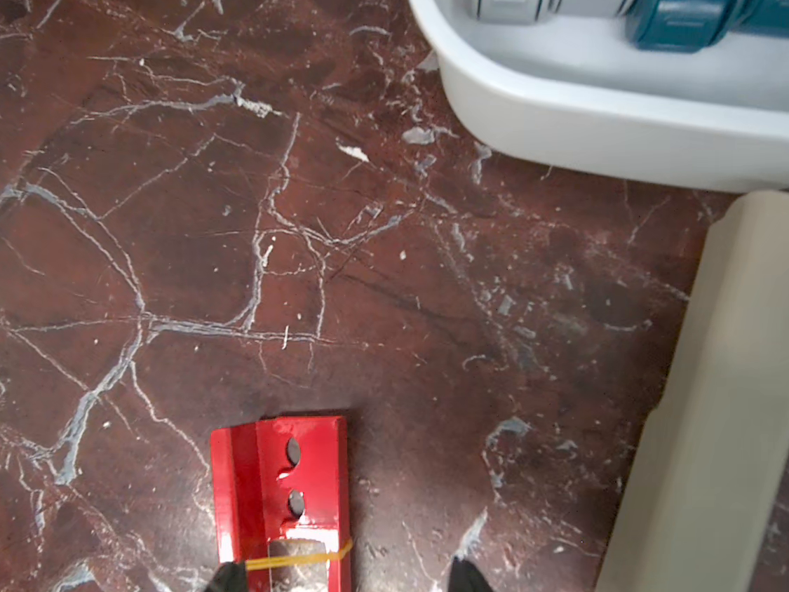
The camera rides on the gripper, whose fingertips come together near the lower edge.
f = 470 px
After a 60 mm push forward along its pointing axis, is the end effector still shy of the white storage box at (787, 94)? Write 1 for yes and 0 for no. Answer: 1
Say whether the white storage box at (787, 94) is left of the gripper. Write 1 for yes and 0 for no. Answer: 0
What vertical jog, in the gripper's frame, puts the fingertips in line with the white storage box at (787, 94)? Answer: up by 79 mm
